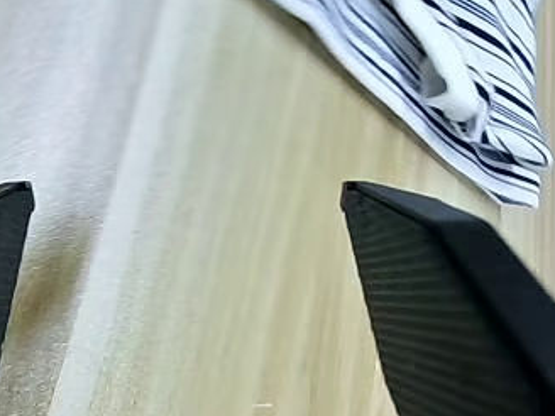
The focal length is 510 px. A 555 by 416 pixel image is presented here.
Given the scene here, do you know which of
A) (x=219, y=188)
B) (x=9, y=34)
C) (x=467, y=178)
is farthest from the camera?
(x=467, y=178)

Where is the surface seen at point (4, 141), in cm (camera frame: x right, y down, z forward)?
(-6.2, -1.5, 10.9)

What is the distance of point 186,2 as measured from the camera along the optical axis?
147mm

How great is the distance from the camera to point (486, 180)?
0.260m

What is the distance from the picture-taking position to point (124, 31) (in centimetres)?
13.2

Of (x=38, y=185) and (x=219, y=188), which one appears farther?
(x=219, y=188)

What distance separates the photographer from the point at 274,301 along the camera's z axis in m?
0.172

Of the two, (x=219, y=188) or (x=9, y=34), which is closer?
(x=9, y=34)

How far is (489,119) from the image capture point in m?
0.262

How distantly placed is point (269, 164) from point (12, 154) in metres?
0.085

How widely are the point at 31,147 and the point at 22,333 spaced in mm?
43

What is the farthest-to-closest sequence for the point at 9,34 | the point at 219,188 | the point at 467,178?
the point at 467,178 > the point at 219,188 > the point at 9,34

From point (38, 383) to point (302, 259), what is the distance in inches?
3.70

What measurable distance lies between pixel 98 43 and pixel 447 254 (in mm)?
101

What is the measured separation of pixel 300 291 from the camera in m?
0.180

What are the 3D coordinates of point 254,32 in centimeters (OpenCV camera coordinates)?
(-0.7, -5.8, 16.7)

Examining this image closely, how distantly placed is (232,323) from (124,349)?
3.7 centimetres

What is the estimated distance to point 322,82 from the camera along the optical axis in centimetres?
18.9

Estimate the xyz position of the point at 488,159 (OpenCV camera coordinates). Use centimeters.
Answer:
(9.8, -2.4, 26.2)

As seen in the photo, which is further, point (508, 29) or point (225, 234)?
point (508, 29)

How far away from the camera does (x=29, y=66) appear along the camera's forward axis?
0.113 m

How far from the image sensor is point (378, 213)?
3.55 inches

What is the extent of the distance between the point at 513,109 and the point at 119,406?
245 mm
